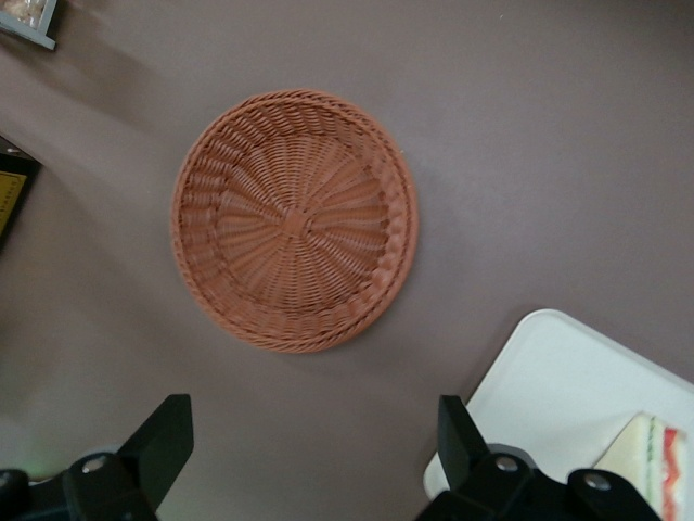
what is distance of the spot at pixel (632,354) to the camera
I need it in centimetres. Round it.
The depth is 45 cm.
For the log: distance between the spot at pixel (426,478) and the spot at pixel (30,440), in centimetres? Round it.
Close to 58 cm.
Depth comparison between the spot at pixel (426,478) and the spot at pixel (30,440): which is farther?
The spot at pixel (30,440), by depth.
